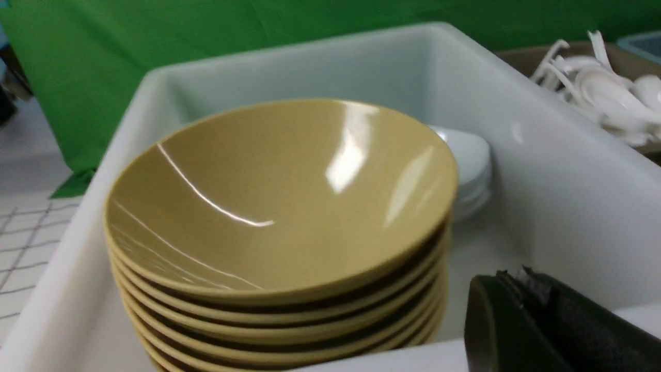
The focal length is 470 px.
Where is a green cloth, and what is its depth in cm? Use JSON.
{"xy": [90, 43], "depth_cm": 59.7}
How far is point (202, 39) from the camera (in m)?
0.61
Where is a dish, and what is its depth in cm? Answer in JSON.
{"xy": [303, 222], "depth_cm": 37.4}
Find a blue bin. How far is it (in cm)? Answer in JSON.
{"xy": [641, 44], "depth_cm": 67.0}
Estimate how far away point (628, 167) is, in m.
0.31
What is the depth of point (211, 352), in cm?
23.2
